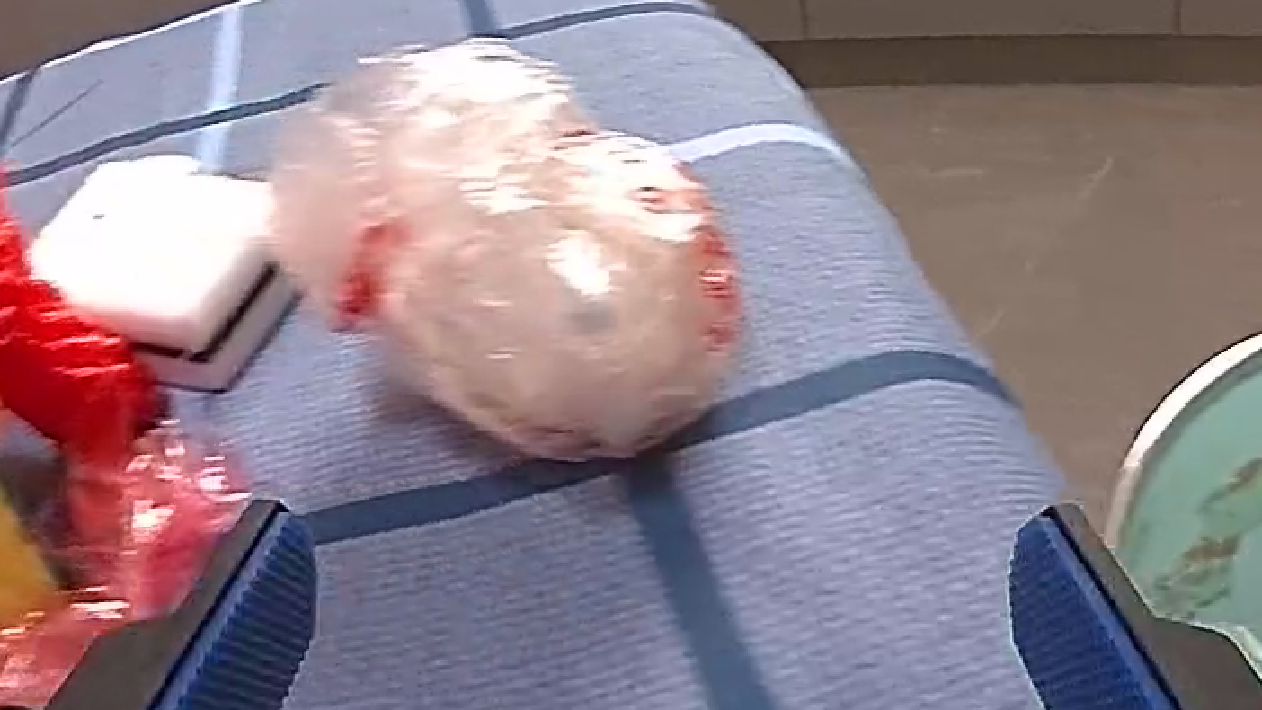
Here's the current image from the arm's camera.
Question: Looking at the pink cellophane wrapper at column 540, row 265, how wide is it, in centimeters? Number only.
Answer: 6.5

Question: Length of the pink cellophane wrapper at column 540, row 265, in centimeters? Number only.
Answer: 10.6

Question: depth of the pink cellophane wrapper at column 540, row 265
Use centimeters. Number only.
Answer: 19.3

